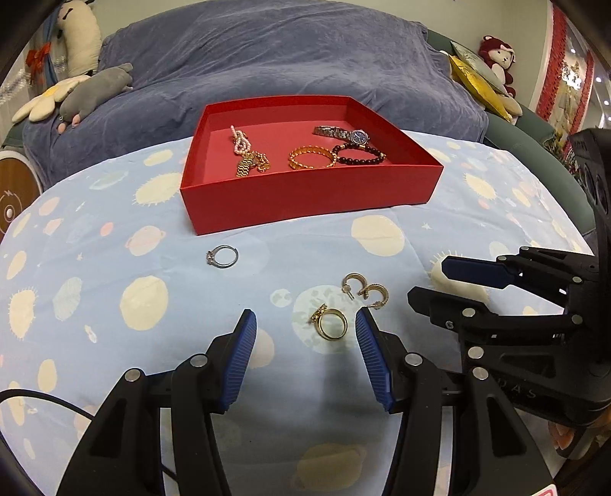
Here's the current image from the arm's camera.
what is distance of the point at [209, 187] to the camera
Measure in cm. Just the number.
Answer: 15.4
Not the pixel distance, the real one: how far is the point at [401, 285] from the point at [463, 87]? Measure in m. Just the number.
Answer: 1.529
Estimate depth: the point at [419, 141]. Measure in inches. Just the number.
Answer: 14.2
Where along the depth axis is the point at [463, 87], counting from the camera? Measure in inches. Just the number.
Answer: 35.3
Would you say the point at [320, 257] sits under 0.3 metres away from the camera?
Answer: Yes
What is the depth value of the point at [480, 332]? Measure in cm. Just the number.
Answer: 8.0
